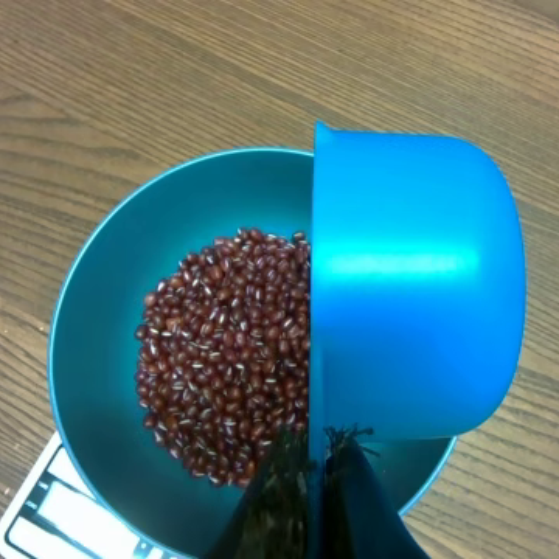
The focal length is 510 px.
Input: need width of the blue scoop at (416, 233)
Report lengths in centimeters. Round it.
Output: I'd estimate 4 cm.
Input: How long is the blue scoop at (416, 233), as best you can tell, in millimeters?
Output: I'd say 69 mm.
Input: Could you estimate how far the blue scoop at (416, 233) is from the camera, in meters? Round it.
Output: 0.10 m from the camera.
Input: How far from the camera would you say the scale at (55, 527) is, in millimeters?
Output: Looks like 249 mm.
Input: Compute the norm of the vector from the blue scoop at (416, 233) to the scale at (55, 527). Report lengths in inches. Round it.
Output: The distance is about 10 in.
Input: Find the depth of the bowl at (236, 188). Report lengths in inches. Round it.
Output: 9 in, roughly.
